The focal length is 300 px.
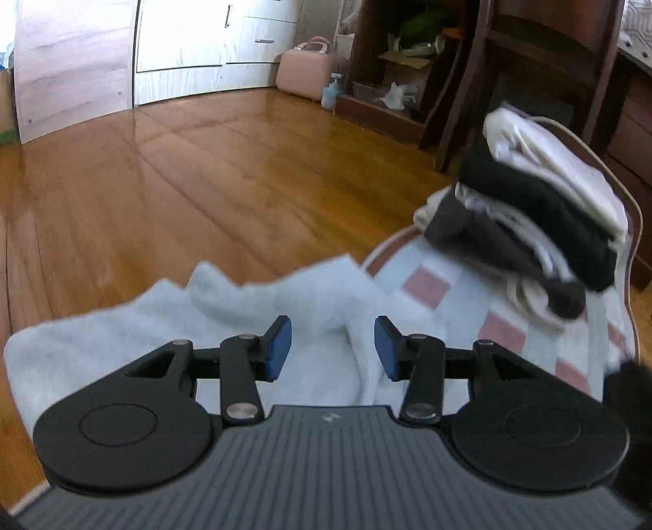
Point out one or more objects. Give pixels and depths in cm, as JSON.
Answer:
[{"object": "wooden floor", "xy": [163, 163], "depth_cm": 52.6}, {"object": "pale grey garment", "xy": [253, 326], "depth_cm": 28.9}, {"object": "checked cloth", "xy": [461, 285], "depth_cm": 40.1}]

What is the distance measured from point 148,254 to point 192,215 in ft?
0.332

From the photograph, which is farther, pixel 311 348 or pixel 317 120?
pixel 317 120

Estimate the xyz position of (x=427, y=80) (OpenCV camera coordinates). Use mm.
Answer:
(335, -588, 874)

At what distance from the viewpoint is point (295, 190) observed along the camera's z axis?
53.0cm

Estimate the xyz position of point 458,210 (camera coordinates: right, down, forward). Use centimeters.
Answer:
(17.6, -6.0, 38.4)

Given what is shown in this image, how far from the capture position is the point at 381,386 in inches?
10.32

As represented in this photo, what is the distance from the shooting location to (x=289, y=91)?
1154 millimetres

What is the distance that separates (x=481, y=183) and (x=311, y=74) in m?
0.983

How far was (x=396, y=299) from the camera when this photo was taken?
35.3 centimetres

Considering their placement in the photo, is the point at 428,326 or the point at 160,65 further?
the point at 160,65

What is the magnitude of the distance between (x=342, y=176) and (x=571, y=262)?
1.495 feet

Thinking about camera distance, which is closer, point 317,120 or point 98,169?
point 98,169

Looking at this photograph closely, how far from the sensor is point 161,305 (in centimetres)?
28.1

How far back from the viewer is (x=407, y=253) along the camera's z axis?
0.425 meters

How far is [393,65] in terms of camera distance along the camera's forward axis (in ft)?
3.142

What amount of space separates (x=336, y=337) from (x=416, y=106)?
3.004ft

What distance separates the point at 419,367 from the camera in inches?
3.15
